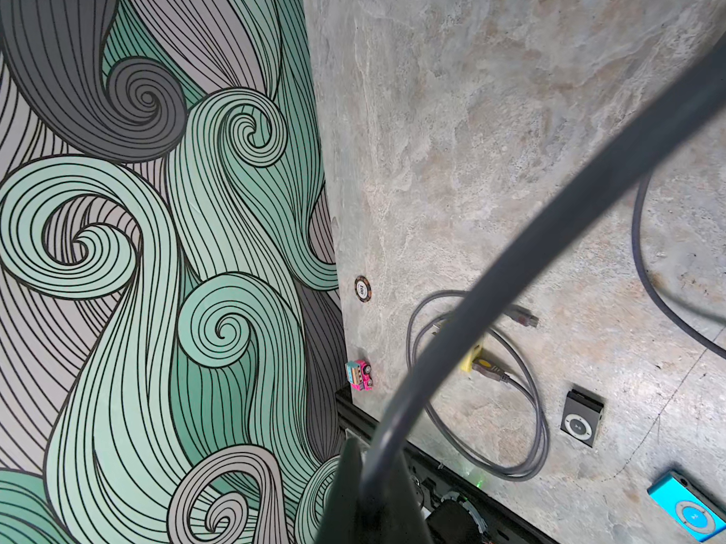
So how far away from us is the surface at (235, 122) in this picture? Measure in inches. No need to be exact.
Around 20 in.

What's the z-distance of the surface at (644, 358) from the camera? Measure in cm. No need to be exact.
Around 28 cm.

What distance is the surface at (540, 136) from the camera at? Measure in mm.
Around 302 mm.

